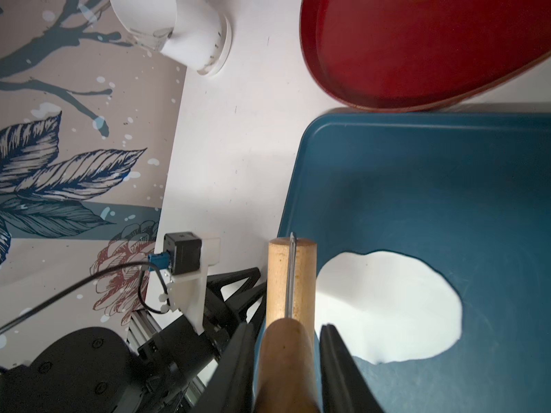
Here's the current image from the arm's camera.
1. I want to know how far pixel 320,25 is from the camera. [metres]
0.308 metres.
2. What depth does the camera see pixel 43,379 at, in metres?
0.156 metres.
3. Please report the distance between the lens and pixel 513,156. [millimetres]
166 millimetres.
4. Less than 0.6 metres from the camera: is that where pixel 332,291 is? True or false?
True.
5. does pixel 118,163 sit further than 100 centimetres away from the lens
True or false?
False.
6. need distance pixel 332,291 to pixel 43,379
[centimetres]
23.1 centimetres.
